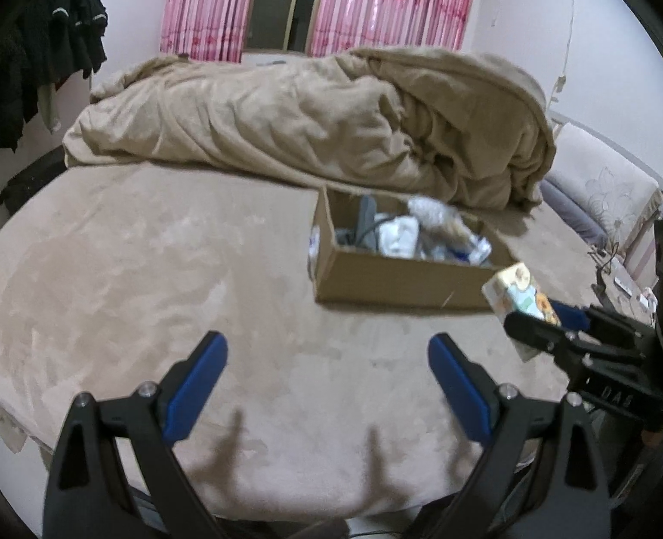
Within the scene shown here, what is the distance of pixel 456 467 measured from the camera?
0.16 metres

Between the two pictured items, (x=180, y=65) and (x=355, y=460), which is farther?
(x=180, y=65)

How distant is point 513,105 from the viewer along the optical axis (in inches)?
11.97

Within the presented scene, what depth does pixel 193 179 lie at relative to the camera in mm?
397

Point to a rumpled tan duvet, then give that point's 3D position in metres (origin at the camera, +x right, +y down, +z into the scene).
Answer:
[328, 123], at (-0.004, -0.238, 0.386)

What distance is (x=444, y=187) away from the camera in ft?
1.59

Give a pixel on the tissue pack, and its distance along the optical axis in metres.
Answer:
[520, 295], 0.145 metres

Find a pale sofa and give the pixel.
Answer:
(602, 202)

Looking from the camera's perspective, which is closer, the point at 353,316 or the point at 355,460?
the point at 355,460

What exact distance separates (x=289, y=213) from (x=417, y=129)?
0.31m

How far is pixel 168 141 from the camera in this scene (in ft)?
1.28

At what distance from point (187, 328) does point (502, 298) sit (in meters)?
0.25

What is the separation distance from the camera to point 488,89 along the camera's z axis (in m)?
0.30

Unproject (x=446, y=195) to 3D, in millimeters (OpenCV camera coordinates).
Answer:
(236, -150, 491)

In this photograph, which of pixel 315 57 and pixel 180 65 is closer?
pixel 180 65

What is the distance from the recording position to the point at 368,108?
37.9cm

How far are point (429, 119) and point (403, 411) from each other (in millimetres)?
477

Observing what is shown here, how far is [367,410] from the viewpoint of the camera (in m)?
0.19

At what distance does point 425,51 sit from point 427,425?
21.58 inches

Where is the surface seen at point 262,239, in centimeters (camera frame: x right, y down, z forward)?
(-8.3, -3.6, 30.9)
